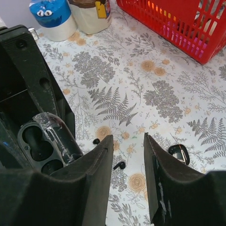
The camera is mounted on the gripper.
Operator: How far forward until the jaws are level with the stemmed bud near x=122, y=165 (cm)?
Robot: 10.8 cm
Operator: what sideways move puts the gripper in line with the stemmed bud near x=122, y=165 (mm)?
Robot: left 17 mm
